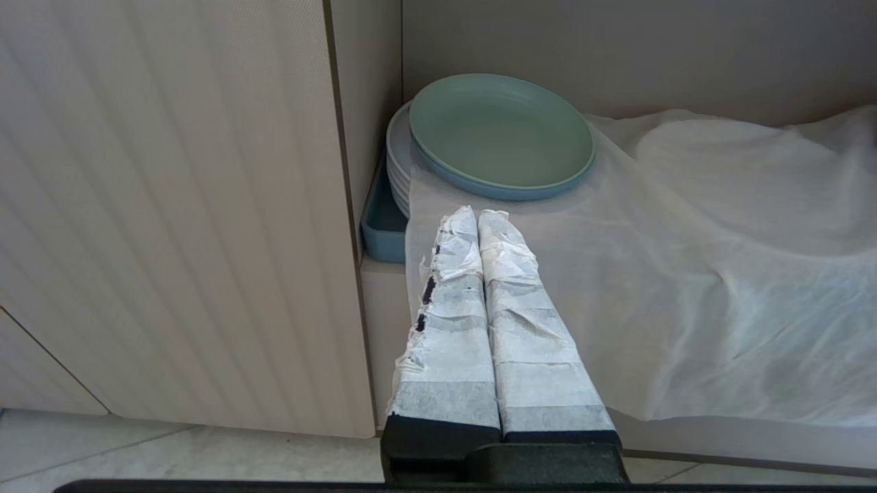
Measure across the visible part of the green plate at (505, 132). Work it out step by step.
Actual size ≈ 18.7 cm
Endpoints: (410, 116), (593, 147)
Size in the image = sqrt((593 - 410)^2 + (147 - 116)^2) = 186 px
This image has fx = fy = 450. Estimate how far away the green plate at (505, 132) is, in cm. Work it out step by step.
Distance = focal length * actual size / size in the image = 450 * 18.7 / 186 = 45.2 cm
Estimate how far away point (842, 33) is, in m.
0.56
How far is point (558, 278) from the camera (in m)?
0.39
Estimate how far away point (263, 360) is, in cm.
47.6
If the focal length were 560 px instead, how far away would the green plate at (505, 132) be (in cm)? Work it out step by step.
Distance = focal length * actual size / size in the image = 560 * 18.7 / 186 = 56.3 cm
